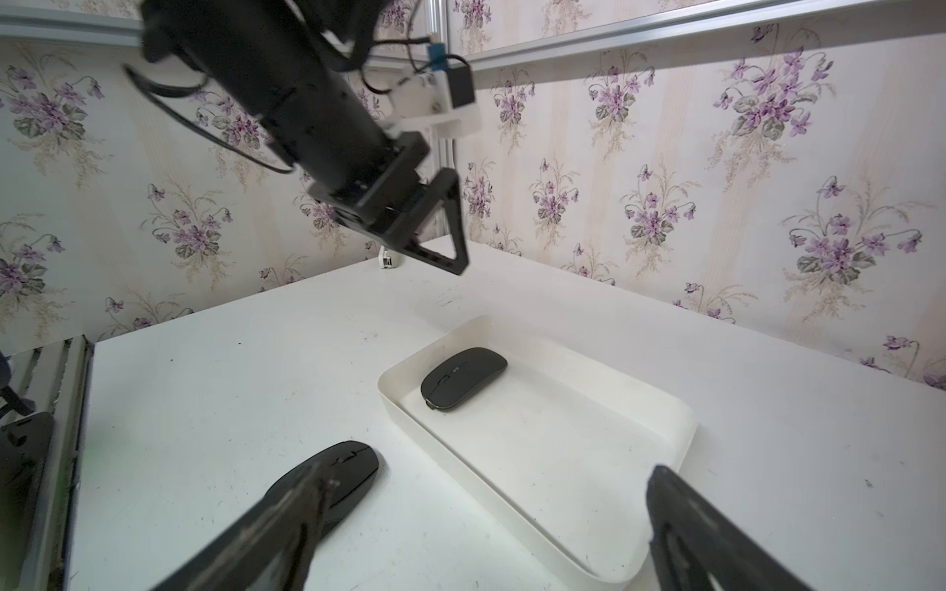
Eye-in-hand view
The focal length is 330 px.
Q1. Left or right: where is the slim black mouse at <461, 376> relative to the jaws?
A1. left

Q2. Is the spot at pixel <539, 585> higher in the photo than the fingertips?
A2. no

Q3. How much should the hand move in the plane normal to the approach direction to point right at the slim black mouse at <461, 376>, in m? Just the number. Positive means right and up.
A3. (-0.018, -0.162)

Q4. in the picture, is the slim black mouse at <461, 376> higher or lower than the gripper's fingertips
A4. higher

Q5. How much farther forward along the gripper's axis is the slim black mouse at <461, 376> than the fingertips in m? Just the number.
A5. 0.240

